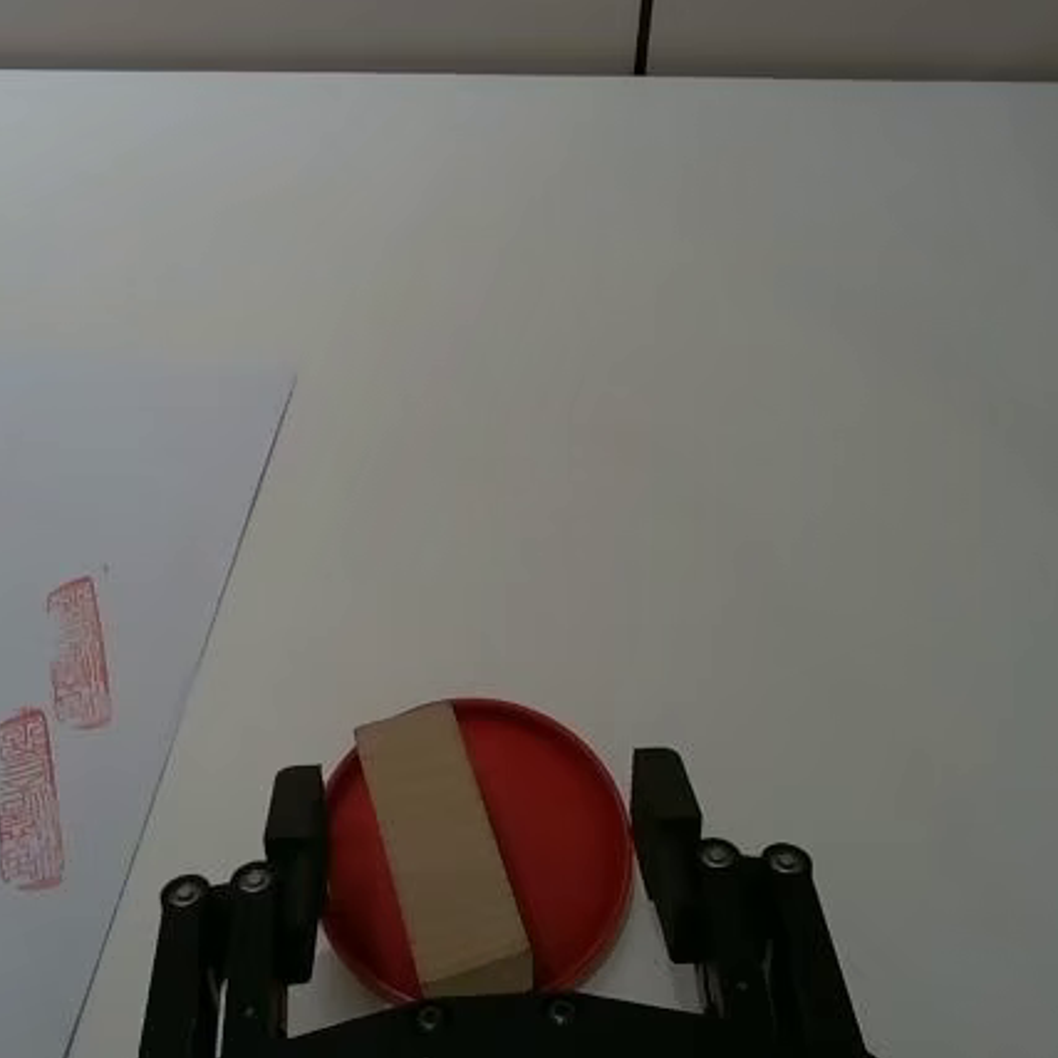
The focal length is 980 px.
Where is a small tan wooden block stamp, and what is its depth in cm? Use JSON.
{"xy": [437, 848], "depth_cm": 17.5}
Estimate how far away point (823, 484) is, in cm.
26.2
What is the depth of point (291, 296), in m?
0.31
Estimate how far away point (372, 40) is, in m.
0.40
